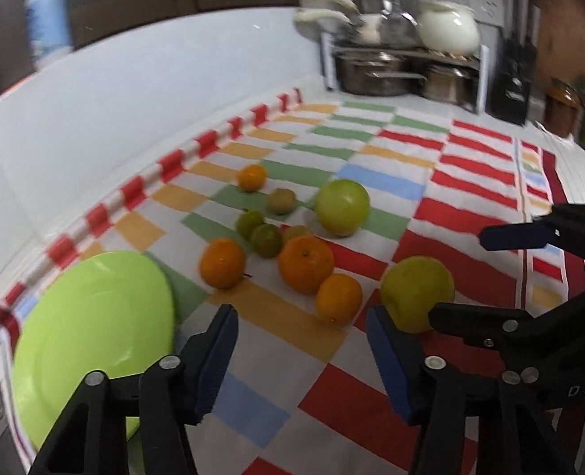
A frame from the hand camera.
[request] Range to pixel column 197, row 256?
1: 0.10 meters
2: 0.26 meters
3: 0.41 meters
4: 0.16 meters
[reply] 2: 0.26 meters
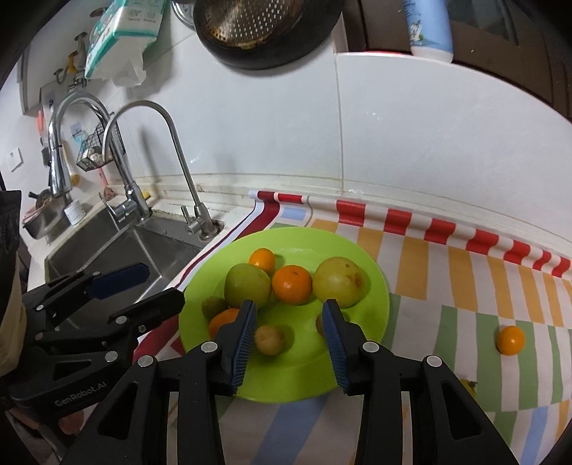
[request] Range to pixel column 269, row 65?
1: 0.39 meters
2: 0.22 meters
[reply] 2: 0.22 meters
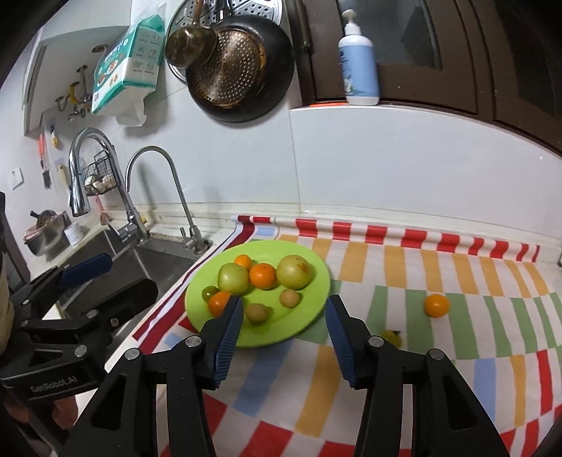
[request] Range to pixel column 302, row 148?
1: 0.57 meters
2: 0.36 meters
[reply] 2: 0.36 meters
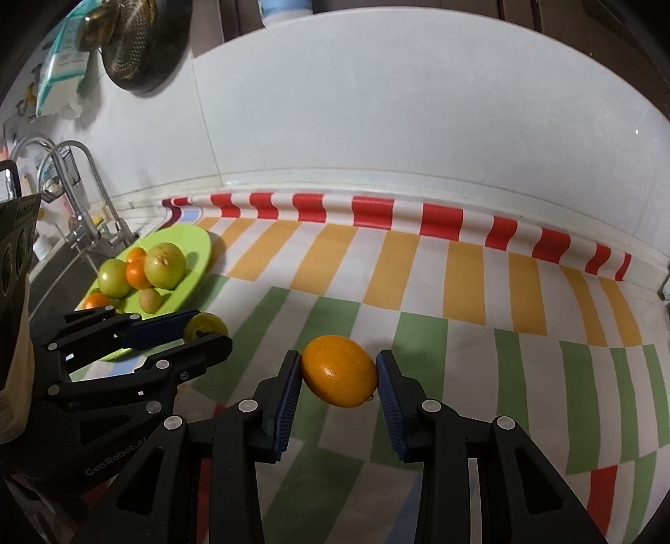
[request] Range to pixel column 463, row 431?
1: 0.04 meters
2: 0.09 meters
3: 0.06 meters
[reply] 3: 0.06 meters
